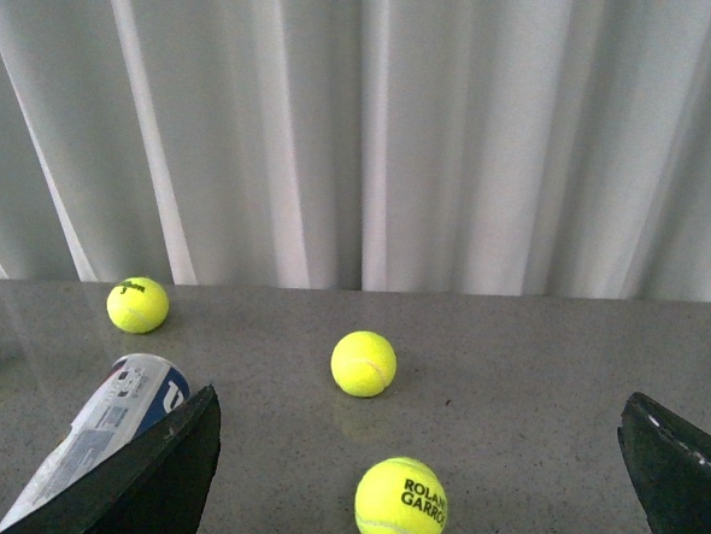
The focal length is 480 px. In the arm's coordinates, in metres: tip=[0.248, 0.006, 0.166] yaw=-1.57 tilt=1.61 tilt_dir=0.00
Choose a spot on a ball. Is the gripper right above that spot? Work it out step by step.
Ball: pixel (400, 505)
Where the gripper would land: below the picture
Error right in the picture ≈ 0.005 m
Error up in the picture ≈ 0.147 m
Picture right, in the arm's axes = (cos(yaw), sin(yaw)) = (cos(-1.57), sin(-1.57)) = (0.001, -1.000)
Picture up, in the arm's axes = (-sin(yaw), cos(yaw)) = (1.000, 0.001)
Move = error right · picture right + error up · picture up = 0.005 · (0.001, -1.000) + 0.147 · (1.000, 0.001) = (0.147, -0.005) m
Goal = tip + move = (0.248, 0.006) + (0.147, -0.005) = (0.395, 0.001) m
Distance to move = √(0.147² + (-0.005)²) = 0.147 m
Lined up (within 0.02 m)? 0.147 ≥ 0.02, so no
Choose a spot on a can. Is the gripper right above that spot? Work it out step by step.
Can: pixel (146, 386)
Where the gripper would land: below the picture
Error right in the picture ≈ -0.214 m
Error up in the picture ≈ 0.257 m
Picture right, in the arm's axes = (cos(yaw), sin(yaw)) = (cos(-1.57), sin(-1.57)) = (0.001, -1.000)
Picture up, in the arm's axes = (-sin(yaw), cos(yaw)) = (1.000, 0.001)
Move = error right · picture right + error up · picture up = -0.214 · (0.001, -1.000) + 0.257 · (1.000, 0.001) = (0.257, 0.214) m
Goal = tip + move = (0.248, 0.006) + (0.257, 0.214) = (0.505, 0.220) m
Distance to move = √(0.257² + 0.214²) = 0.334 m
Lined up (within 0.02 m)? 0.334 ≥ 0.02, so no
